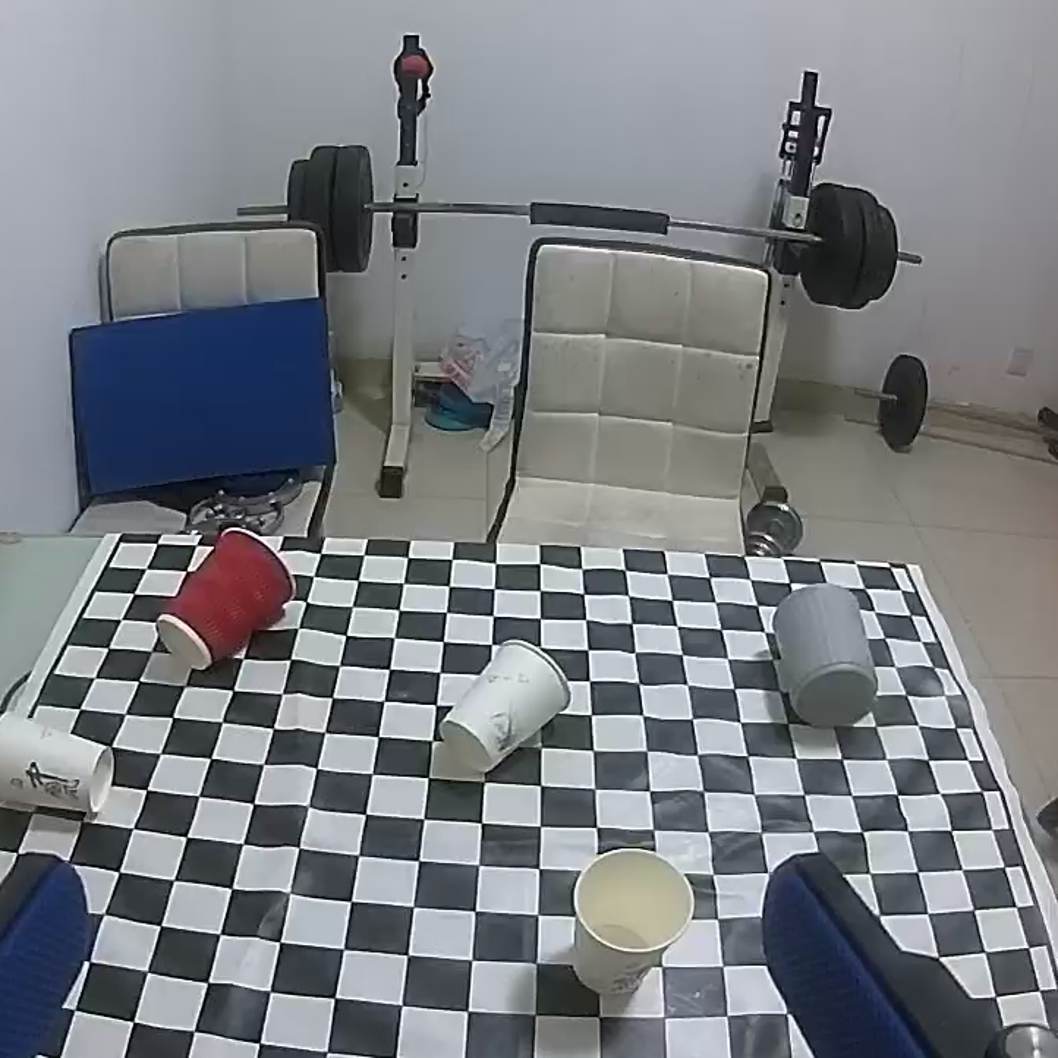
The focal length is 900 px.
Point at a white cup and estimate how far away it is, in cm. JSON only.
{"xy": [630, 896], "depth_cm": 53.2}
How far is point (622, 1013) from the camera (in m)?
0.548
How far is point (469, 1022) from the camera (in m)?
0.546
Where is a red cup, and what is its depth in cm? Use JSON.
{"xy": [239, 585], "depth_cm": 78.2}
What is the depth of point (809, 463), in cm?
243.2
